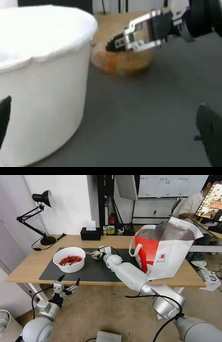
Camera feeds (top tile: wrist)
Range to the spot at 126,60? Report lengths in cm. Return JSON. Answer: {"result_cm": 40.1}
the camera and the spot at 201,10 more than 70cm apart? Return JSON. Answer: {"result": false}
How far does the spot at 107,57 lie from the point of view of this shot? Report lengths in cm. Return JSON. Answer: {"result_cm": 41.1}
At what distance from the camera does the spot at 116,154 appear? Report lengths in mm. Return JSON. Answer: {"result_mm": 252}
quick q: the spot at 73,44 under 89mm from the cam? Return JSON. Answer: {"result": false}
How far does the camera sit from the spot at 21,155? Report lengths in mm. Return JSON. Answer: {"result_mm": 224}
